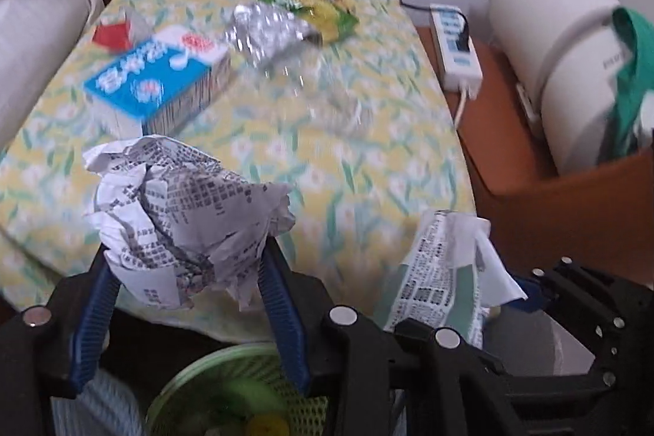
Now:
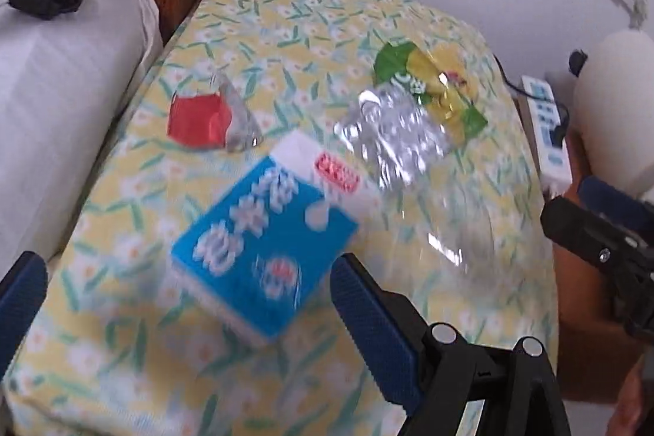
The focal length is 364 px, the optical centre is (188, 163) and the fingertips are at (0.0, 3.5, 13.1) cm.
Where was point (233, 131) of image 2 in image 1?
[138, 38]
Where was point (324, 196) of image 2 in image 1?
[184, 53]
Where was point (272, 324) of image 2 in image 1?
[140, 112]
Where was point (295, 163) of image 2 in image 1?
[168, 38]
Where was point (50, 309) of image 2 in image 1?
[13, 150]
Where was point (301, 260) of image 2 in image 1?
[163, 82]
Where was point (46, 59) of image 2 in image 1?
[17, 13]
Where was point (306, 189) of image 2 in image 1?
[172, 50]
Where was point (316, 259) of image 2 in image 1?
[175, 82]
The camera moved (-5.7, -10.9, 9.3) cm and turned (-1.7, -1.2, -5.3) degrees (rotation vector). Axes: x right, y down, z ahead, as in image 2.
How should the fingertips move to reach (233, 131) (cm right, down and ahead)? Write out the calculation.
In image 1: (138, 38)
Lens distortion: too large to triangulate
Depth ≈ 21.6 cm
Right of the camera = (x − centre x) × depth ÷ focal length = (233 − 188) × 21.6 ÷ 364 = 2.7 cm
Down from the camera = (y − centre y) × depth ÷ focal length = (131 − 163) × 21.6 ÷ 364 = -1.9 cm
From the fingertips = (right, down, depth) − fingertips = (2.7, -1.9, 21.6) − (0.0, 3.5, 13.1) = (2.7, -5.4, 8.5) cm
Would closing now pinch that exact spot? no
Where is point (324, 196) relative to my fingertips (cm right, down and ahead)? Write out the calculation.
In image 1: (184, 53)
Lens distortion: small
Without the rotation = (184, 53) rotated by (1.7, 1.2, 5.3) degrees = (202, 42)
Disparity in y = 42 − 196 = -154 px
Pixels from centre = 42 − 163 = -121 px
Depth = (focal length × move down − pixels from centre × move ahead) ÷ disparity = (364 × (-10.9) − (-121) × 9.3) ÷ (-154) = (-3967.6 − (-1125.3)) ÷ (-154) = -2842.3 ÷ (-154) = 18.5 cm
Right of the camera ≈ 7.2 cm
Down from the camera ≈ 1.8 cm
From the fingertips = (right, down, depth) − fingertips = (7.2, 1.8, 18.5) − (0.0, 3.5, 13.1) = (7.2, -1.7, 5.4) cm
Would closing now pinch that exact spot? no
